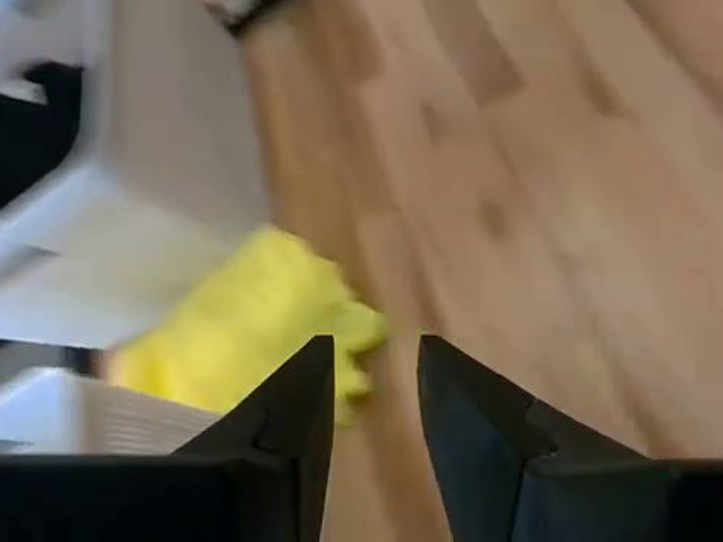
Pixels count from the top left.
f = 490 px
Distance from camera: which is greater, the spot at (x=627, y=134) or the spot at (x=45, y=24)? spot at (x=45, y=24)
Estimate the camera's range to the spot at (x=175, y=324). [millimetres] 422
camera to the spot at (x=407, y=282) distance pls
[millimetres] 405
Could you estimate how far the spot at (x=661, y=357) is from the camera in millimetres? 306
What distance separates the spot at (x=166, y=381) from the spot at (x=661, y=357) in millimetres? 364
What's the distance from my viewpoint to the spot at (x=166, y=381) in millimetres? 402
